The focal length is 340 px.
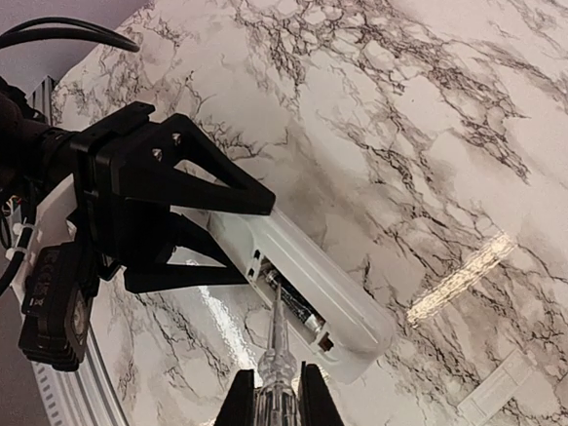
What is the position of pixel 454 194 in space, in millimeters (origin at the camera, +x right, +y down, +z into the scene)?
(121, -13, 217)

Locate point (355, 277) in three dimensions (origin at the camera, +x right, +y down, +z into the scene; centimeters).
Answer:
(4.9, 4.4, 22.3)

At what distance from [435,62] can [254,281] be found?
0.766 feet

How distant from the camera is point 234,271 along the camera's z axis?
19.7 centimetres

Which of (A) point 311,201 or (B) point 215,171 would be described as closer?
(B) point 215,171

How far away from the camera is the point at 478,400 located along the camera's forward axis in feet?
0.553

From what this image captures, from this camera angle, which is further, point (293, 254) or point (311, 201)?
point (311, 201)

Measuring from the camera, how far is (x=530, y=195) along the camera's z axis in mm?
197

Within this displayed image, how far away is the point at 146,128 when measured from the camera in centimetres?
16.3

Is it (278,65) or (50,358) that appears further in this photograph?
(278,65)

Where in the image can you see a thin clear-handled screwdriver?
[277,356]

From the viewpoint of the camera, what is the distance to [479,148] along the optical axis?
0.720 ft

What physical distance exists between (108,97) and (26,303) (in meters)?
0.363

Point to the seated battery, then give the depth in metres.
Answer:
(294, 302), 0.162 metres

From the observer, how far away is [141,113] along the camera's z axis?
0.171 metres

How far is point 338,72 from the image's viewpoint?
0.278 metres

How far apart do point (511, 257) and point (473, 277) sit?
31 millimetres

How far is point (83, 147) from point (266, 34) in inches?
10.01

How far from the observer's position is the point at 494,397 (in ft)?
0.543
